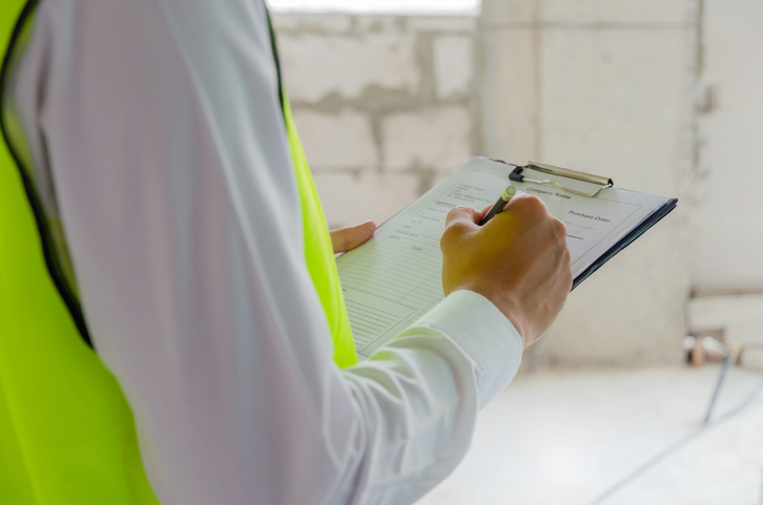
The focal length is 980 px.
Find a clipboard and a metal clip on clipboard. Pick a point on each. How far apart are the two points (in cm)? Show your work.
Clipboard: at (418, 232), depth: about 92.4 cm
Metal clip on clipboard: at (561, 173), depth: about 93.5 cm
Gap across the image: about 14.7 cm
Depth gap = 93.5 - 92.4 = 1.1 cm
Straight-line distance = sqrt(gap across the image^2 + depth gap^2) = sqrt(14.7^2 + 1.1^2) = 14.7 cm
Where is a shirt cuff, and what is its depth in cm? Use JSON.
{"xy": [478, 338], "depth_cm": 67.4}
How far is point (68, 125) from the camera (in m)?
0.557
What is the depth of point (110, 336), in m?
0.578
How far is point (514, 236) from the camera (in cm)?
73.4
